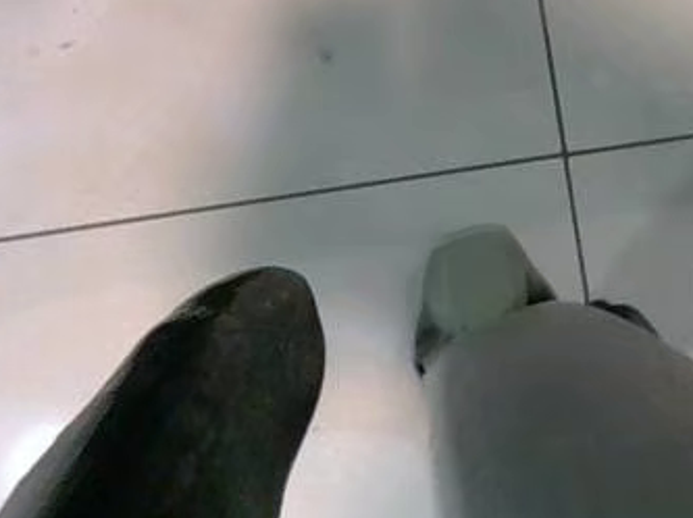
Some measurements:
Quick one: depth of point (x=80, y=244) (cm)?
approx. 64.3 cm
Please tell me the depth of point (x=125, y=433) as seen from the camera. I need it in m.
approx. 0.069 m
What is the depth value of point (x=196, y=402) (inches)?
approx. 2.9 in
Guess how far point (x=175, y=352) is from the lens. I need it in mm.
approx. 79 mm
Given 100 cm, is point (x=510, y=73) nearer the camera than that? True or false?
true
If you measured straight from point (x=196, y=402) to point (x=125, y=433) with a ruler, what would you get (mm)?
approx. 7 mm
